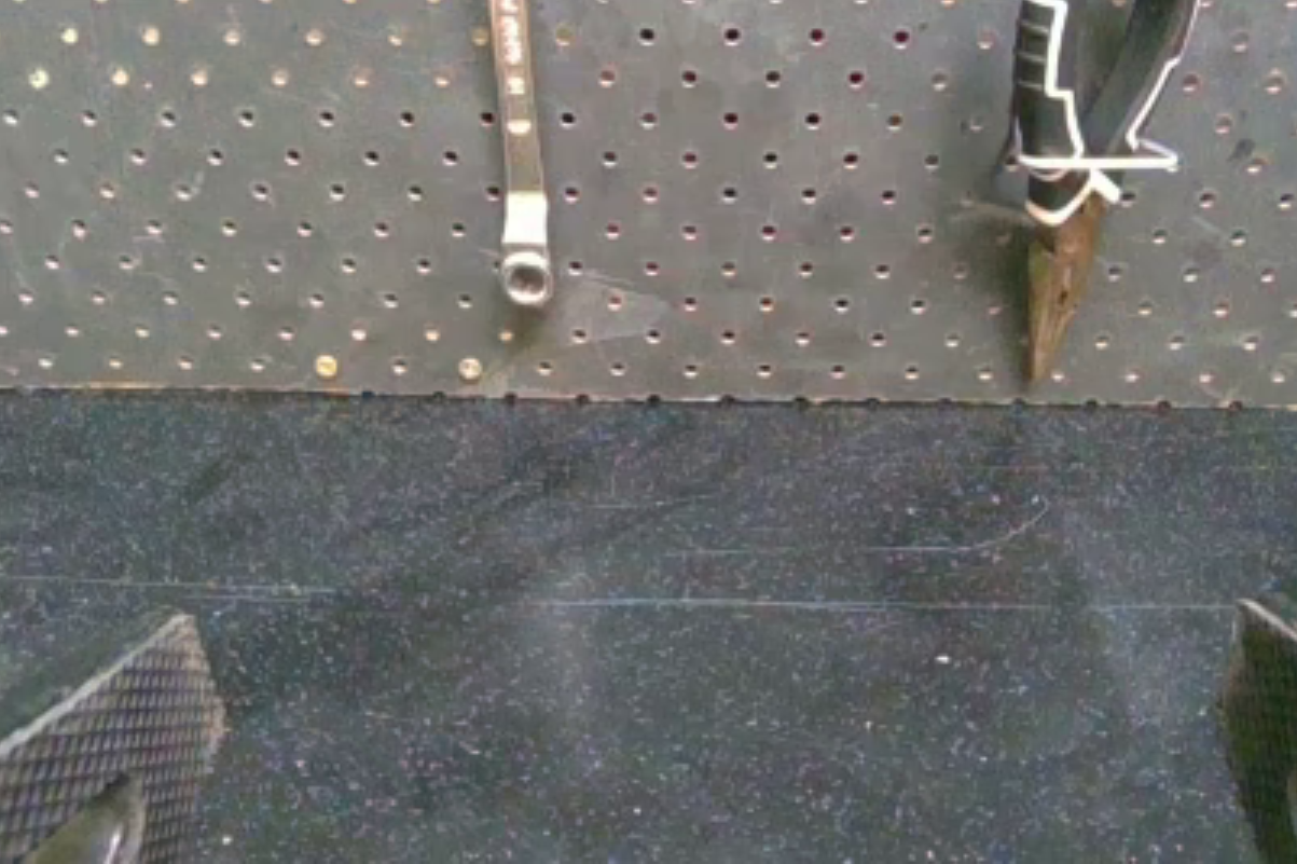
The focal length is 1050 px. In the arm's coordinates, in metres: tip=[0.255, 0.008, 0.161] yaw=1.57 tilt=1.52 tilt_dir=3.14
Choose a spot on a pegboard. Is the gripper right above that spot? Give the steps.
Pegboard: pixel (66, 88)
Spot straight below the gripper: below the picture
Offset right in the picture ≈ -0.217 m
Offset up in the picture ≈ 0.243 m
Picture right, in the arm's axes = (cos(yaw), sin(yaw)) = (cos(1.57), sin(1.57)) = (0.001, 1.000)
Picture up, in the arm's axes = (-sin(yaw), cos(yaw)) = (-1.000, 0.001)
Move = offset right · picture right + offset up · picture up = -0.217 · (0.001, 1.000) + 0.243 · (-1.000, 0.001) = (-0.243, -0.217) m
New position = tip + move = (0.255, 0.008) + (-0.243, -0.217) = (0.012, -0.209) m
Length of the move = √((-0.243)² + (-0.217)²) = 0.326 m
Lined up (within 0.02 m)? 0.326 ≥ 0.02, so no
